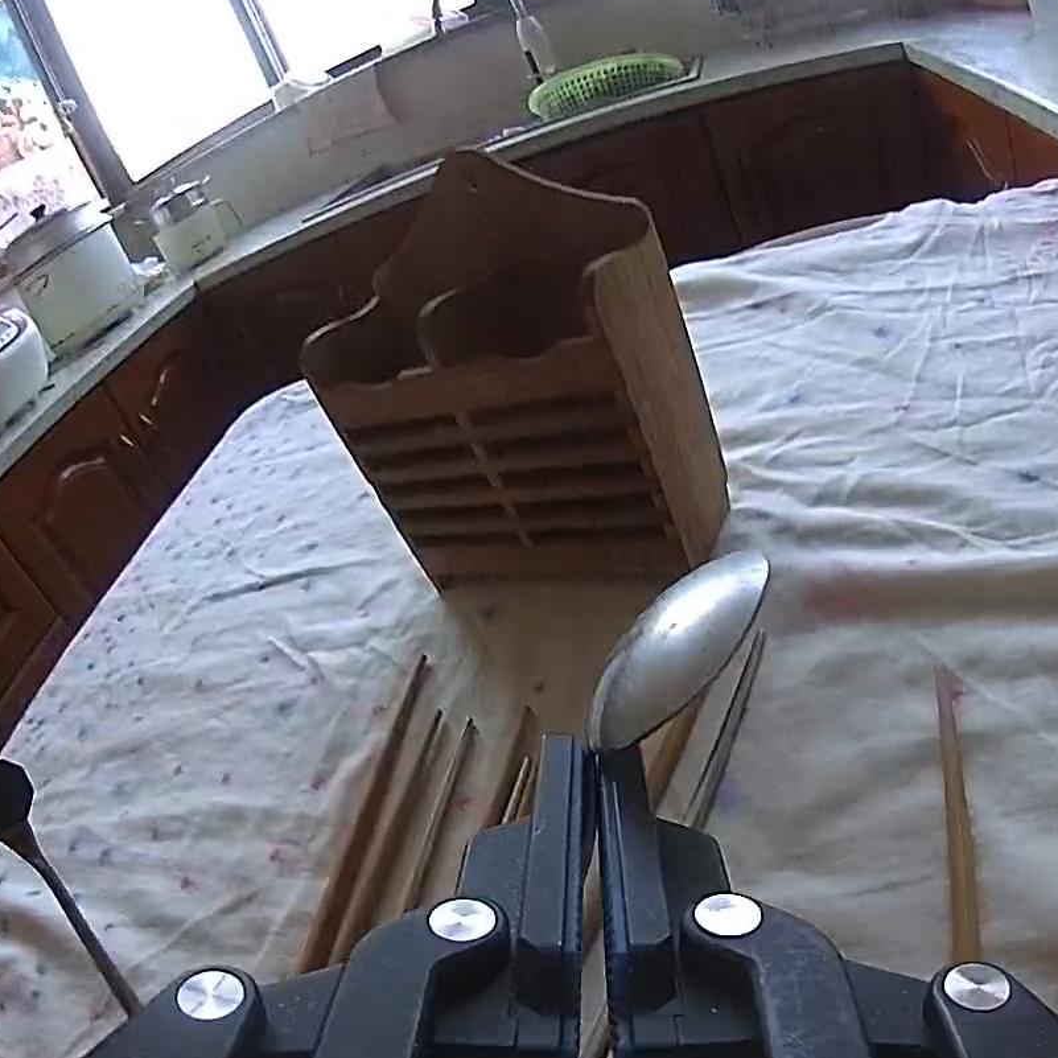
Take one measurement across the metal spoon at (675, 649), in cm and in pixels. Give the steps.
Physical span ≈ 1.4 cm
Edges: (639, 616), (711, 682)
Apparent span = √((711 - 639)² + (682 - 616)²) = 98 px
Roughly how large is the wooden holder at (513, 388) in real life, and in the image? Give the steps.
Physical span ≈ 18.6 cm
Edges: (440, 168), (563, 578)
Apparent span = √((563 - 440)² + (578 - 168)²) = 428 px
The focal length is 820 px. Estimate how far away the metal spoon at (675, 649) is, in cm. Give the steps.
Distance = focal length · physical span / apparent span = 820 · 1.4 / 98 = 11.7 cm
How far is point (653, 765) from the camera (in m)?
0.266
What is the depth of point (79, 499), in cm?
117.5
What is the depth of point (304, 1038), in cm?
6.4
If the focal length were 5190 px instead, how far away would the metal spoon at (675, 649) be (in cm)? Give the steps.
Distance = focal length · physical span / apparent span = 5190 · 1.4 / 98 = 74.1 cm
